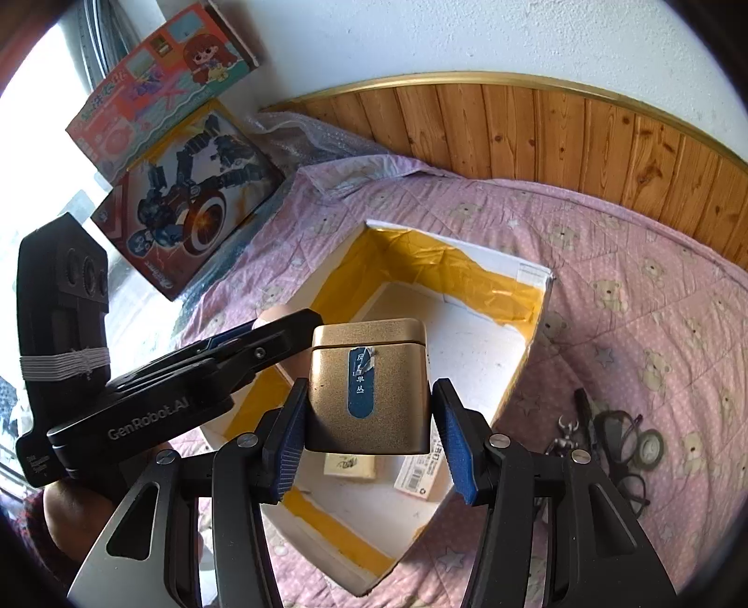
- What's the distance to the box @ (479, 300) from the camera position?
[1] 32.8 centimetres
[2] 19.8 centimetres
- [1]
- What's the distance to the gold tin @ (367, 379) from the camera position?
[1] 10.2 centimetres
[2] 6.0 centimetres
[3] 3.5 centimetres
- [1]
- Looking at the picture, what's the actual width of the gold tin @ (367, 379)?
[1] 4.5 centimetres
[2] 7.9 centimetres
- [1]
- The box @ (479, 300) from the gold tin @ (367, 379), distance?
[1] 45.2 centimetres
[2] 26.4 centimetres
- [2]
